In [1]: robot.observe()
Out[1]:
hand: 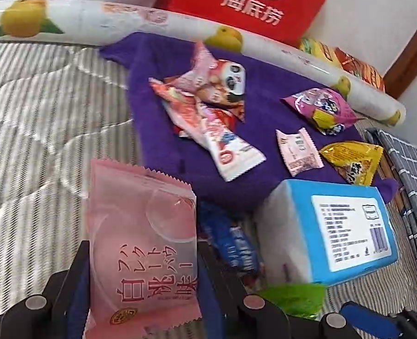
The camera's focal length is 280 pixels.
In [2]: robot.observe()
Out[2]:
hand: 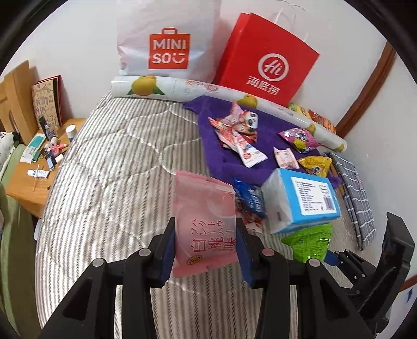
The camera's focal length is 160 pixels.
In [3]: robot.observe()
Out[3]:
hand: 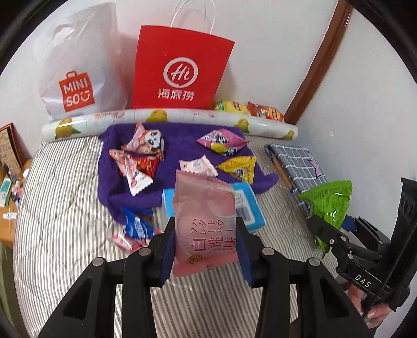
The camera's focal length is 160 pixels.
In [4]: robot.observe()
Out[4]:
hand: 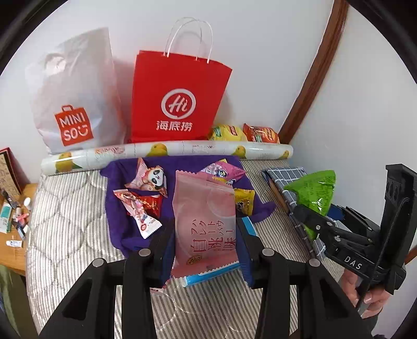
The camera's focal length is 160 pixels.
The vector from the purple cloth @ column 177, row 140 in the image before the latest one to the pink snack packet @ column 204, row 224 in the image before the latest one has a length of thirty-two centimetres.
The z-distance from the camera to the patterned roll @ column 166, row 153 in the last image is thirty-nine centimetres.
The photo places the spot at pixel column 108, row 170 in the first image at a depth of eleven centimetres.
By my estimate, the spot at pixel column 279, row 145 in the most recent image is fifty-eight centimetres from the camera.
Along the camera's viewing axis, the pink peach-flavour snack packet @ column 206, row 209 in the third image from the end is eleven centimetres out.
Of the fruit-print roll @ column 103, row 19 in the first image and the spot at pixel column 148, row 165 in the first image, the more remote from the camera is the fruit-print roll @ column 103, row 19 in the first image.
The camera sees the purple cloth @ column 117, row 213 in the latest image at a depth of twenty-six centimetres.
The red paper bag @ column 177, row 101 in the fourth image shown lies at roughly thirty-four centimetres from the camera.
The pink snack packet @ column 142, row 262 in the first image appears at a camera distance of ten centimetres.
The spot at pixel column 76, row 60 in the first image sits twenty-eight centimetres from the camera.
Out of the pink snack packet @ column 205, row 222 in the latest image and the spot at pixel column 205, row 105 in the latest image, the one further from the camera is the spot at pixel column 205, row 105 in the latest image.
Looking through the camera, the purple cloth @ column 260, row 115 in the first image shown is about thirty-five centimetres away.
